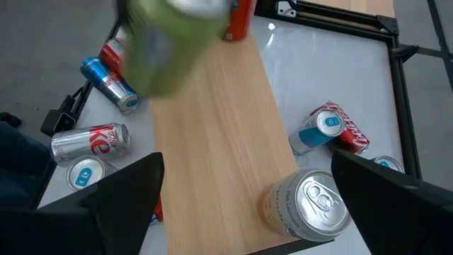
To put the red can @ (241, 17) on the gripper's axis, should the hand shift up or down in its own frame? up
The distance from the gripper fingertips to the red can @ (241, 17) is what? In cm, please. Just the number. 32.4
